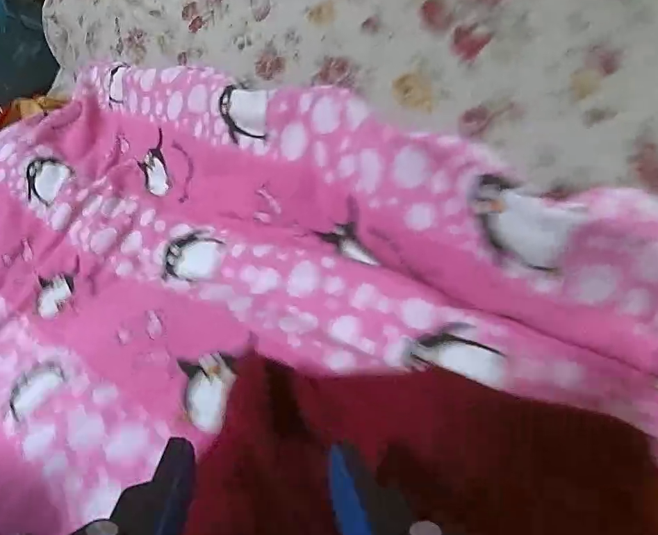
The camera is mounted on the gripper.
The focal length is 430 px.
Please compute the straight-line distance between the pink blanket near column 69, row 297 and the red garment near column 531, row 480. Report lengths in inches.
13 inches.
Please compute the straight-line distance between pixel column 171, row 86 and pixel column 397, row 261. Report lengths in inches.
9 inches.
Please compute the straight-line distance between pixel column 101, row 253 and pixel column 21, row 89. Report lengths in inches.
28 inches.
Please compute the straight-line distance between pixel column 473, row 293 and pixel column 170, row 283. Report lengths in inches.
8 inches.
depth of pixel column 80, row 62
Report lengths in inches.
18 inches.
